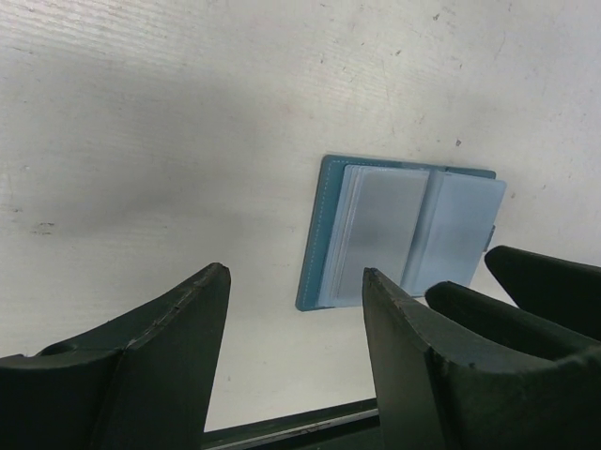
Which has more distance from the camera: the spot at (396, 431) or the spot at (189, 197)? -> the spot at (189, 197)
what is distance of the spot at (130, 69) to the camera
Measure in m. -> 0.176 m
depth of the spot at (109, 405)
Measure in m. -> 0.063 m
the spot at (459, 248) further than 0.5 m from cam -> no
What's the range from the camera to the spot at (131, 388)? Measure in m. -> 0.071 m
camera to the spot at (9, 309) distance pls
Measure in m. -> 0.186 m
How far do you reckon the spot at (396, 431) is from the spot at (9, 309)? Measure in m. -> 0.182 m
